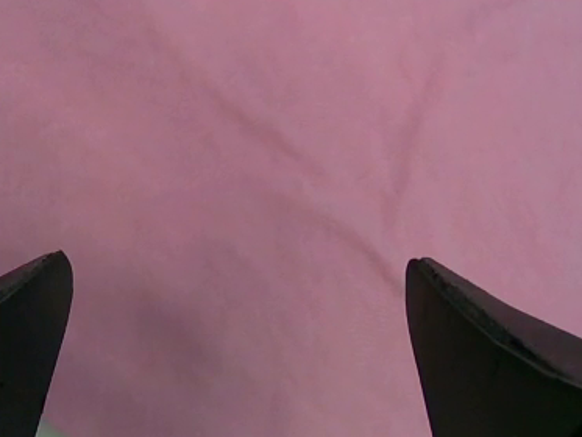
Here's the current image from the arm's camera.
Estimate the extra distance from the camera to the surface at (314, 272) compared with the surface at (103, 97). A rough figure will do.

Close to 4 cm.

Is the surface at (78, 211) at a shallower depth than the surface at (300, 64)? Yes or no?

yes

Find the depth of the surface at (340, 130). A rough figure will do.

25 cm.

